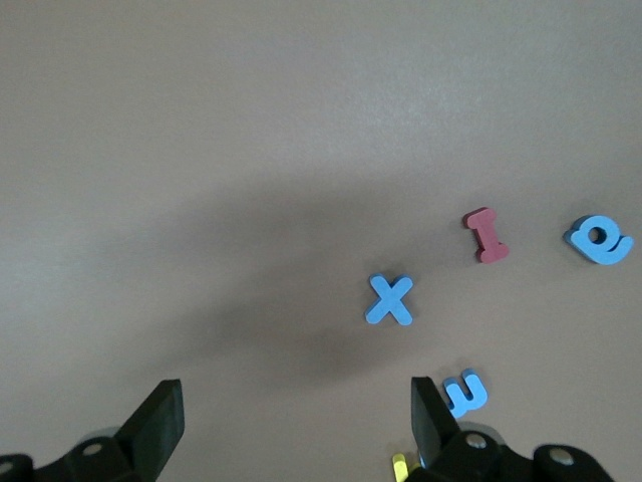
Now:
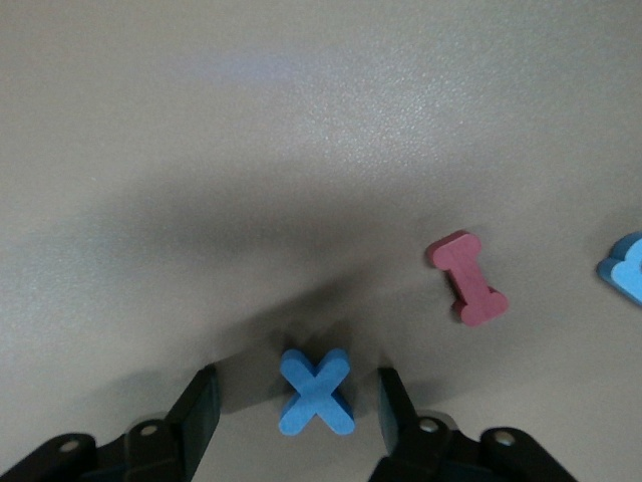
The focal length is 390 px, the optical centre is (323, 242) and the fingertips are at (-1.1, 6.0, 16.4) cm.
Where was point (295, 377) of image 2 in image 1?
[379, 287]
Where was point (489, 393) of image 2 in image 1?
[494, 307]
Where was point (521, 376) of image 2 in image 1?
[514, 298]
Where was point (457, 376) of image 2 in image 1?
[476, 295]
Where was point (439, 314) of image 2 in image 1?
[468, 256]
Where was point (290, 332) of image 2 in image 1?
[376, 261]
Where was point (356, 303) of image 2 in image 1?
[418, 246]
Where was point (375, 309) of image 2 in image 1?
[429, 251]
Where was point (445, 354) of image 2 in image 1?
[469, 281]
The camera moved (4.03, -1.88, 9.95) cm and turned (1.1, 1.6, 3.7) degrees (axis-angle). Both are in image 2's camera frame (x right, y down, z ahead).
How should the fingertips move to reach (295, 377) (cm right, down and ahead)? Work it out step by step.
Same point in image 1: (379, 287)
Lens distortion: small
With the camera's turn undone = (379, 287) rotated by (-1.1, -1.6, -3.7) degrees = (371, 291)
Disparity in y = 291 - 377 = -86 px
Pixels from centre = 291 - 242 = 49 px
Depth = (focal length * move down - pixels from centre * move ahead) / disparity = (390 * (-1.88) - 49 * 9.95) / (-86) = (-733.2 - 487.55) / (-86) = -1220.75 / (-86) = 14.2 cm
Right of the camera = (x - centre x) * depth / focal length = (295 - 323) * 14.2 / 390 = -1.0 cm
Down from the camera = (y - centre y) * depth / focal length = (377 - 242) * 14.2 / 390 = 4.9 cm
From the fingertips = (right, down, depth) - fingertips = (-1.0, 4.9, 14.2) - (-1.1, 6.0, 16.4) = (0.1, -1.1, -2.2) cm
If I closed now, would that point be between the fingertips? maybe
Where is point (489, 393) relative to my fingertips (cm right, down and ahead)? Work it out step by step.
Same point in image 1: (494, 307)
Lens distortion: small
With the camera's turn undone = (494, 307) rotated by (-1.1, -1.6, -3.7) degrees = (486, 303)
Disparity in y = 303 - 393 = -90 px
Pixels from centre = 303 - 242 = 61 px
Depth = (focal length * move down - pixels from centre * move ahead) / disparity = (390 * (-1.88) - 61 * 9.95) / (-90) = (-733.2 - 606.95) / (-90) = -1340.15 / (-90) = 14.9 cm
Right of the camera = (x - centre x) * depth / focal length = (489 - 323) * 14.9 / 390 = 6.3 cm
Down from the camera = (y - centre y) * depth / focal length = (393 - 242) * 14.9 / 390 = 5.8 cm
From the fingertips = (right, down, depth) - fingertips = (6.3, 5.8, 14.9) - (-1.1, 6.0, 16.4) = (7.4, -0.2, -1.5) cm
If I closed now, would that point be between the fingertips? no
